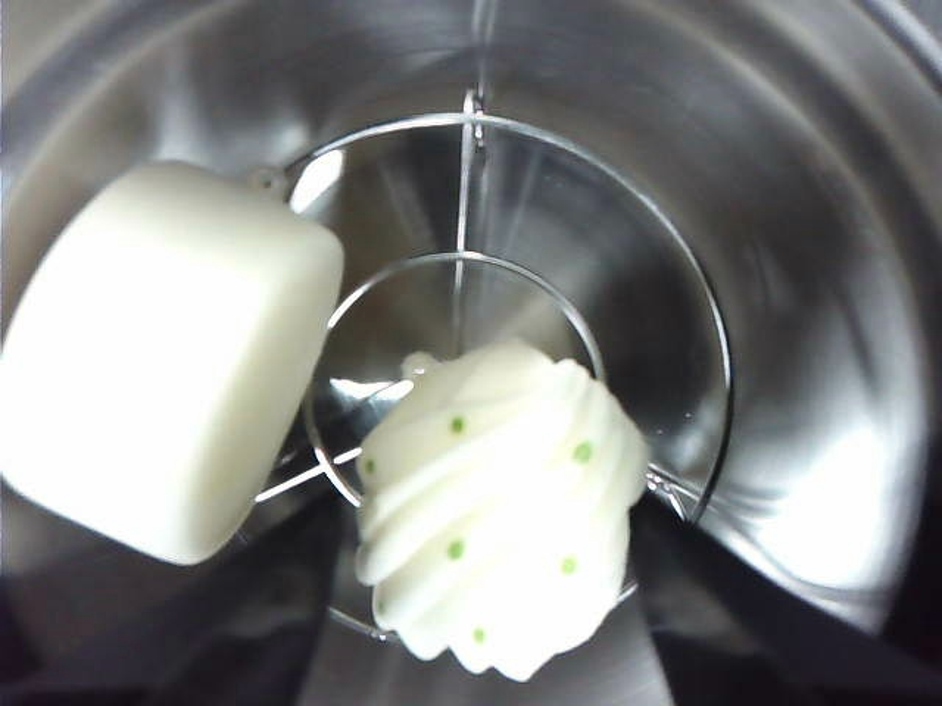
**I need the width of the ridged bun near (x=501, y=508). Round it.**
approximately 4cm

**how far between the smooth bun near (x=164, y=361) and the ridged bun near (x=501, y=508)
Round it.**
approximately 5cm

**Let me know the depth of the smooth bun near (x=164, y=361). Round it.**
approximately 9cm

